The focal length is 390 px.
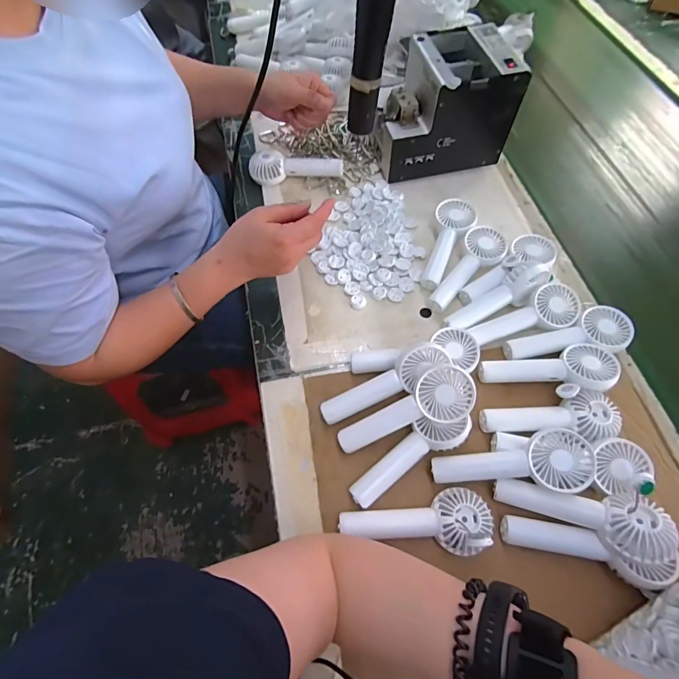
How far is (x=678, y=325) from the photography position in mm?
503

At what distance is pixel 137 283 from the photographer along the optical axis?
1.670ft

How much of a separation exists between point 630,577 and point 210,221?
0.641m

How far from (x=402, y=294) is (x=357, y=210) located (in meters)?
0.157

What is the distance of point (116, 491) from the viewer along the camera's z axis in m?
1.055

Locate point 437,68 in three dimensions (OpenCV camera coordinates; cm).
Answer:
(12.6, -34.8, 50.0)

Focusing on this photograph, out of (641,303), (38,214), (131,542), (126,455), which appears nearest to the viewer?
(38,214)

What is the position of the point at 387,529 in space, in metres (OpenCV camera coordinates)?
(0.044, 0.175, 0.358)

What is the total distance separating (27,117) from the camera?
0.947ft

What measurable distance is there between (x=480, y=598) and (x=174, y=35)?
1.377 metres

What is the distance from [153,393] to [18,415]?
0.369 metres

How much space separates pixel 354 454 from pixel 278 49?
743 millimetres

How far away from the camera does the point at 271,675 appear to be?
0.629ft

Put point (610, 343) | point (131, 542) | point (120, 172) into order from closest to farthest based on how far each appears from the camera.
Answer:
point (120, 172), point (610, 343), point (131, 542)

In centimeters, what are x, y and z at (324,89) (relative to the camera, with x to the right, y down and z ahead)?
(-2.2, -35.4, 55.0)

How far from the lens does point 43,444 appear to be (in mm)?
1107

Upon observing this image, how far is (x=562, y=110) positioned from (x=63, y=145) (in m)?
0.782

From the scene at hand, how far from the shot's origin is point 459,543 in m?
0.356

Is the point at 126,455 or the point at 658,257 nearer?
the point at 658,257

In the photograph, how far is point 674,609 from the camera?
29.7 centimetres

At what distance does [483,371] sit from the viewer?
44.1cm

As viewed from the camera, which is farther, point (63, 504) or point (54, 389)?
point (54, 389)

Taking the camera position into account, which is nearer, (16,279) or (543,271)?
(16,279)
